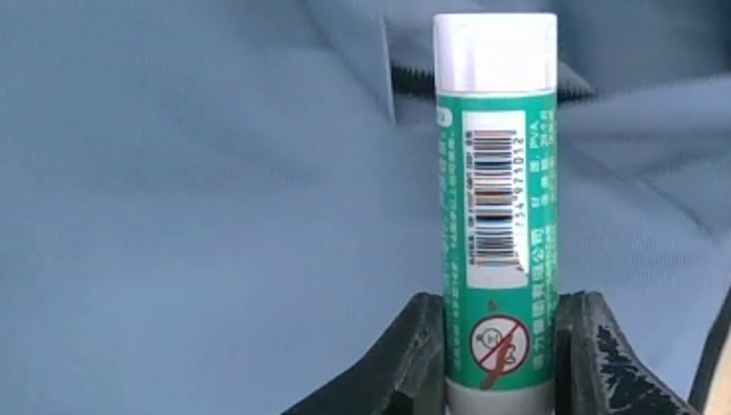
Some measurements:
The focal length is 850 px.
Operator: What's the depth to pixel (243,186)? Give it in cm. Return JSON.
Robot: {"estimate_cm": 24.2}
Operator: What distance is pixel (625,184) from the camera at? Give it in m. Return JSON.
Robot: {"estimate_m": 0.244}
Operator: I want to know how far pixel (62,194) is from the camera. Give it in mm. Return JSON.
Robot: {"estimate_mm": 230}
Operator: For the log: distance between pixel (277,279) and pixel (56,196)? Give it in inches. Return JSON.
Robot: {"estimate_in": 2.3}
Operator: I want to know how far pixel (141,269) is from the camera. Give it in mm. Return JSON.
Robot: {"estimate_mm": 237}
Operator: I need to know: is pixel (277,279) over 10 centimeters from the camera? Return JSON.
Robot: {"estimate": true}
